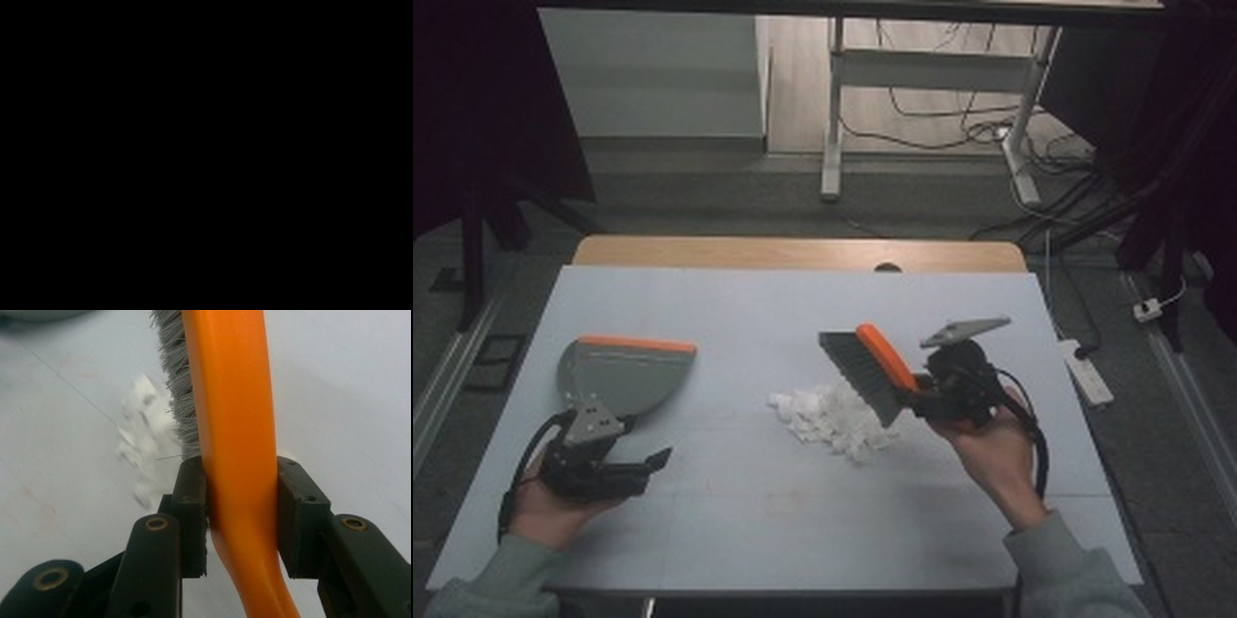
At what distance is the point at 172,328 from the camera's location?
0.104 meters

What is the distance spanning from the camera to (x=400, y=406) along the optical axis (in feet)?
0.752

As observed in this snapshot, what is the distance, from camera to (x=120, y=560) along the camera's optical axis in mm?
70

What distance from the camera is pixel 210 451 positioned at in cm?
8.7

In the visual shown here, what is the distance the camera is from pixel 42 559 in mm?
211

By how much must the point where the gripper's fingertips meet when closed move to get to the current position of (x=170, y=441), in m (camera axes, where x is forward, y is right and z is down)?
(0.123, -0.041, -0.025)

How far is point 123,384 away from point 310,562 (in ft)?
0.815

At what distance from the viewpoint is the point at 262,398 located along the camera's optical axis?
0.083 meters

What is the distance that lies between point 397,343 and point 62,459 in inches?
12.86

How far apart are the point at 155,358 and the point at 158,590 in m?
0.271

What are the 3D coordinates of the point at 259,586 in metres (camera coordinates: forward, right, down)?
(0.090, 0.018, 0.040)

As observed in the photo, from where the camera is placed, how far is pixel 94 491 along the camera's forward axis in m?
0.230

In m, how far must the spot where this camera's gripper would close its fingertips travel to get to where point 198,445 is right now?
0.027

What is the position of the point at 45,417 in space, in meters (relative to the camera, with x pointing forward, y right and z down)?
(0.269, -0.153, -0.045)

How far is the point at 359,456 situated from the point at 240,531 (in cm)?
16.9

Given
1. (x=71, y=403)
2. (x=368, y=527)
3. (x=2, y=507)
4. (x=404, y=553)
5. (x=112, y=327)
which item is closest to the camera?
(x=368, y=527)

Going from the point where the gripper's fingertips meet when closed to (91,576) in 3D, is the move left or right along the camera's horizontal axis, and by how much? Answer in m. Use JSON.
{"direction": "left", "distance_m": 0.038}

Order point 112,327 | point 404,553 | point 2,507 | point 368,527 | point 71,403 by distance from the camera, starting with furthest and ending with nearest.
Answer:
1. point 112,327
2. point 71,403
3. point 2,507
4. point 404,553
5. point 368,527

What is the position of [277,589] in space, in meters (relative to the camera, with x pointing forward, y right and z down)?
(0.090, 0.023, 0.041)

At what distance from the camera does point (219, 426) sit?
83 mm

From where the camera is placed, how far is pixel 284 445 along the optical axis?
226 mm

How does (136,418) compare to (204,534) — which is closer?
(204,534)

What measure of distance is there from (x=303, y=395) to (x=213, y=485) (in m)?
0.189

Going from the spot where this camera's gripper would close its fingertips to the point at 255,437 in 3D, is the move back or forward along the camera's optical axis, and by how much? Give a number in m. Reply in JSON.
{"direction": "back", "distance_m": 0.028}

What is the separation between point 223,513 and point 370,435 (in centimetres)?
18.9

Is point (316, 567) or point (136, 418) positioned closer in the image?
point (316, 567)

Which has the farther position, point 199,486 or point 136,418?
point 136,418
